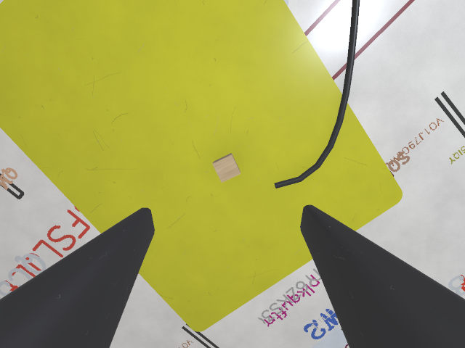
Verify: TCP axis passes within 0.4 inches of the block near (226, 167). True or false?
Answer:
False.
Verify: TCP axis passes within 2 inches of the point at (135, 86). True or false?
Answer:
False.
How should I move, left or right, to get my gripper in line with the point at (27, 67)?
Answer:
Left.
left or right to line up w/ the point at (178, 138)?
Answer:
Left.
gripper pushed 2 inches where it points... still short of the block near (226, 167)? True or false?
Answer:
True.
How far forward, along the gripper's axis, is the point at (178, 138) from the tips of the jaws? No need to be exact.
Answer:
14 centimeters.
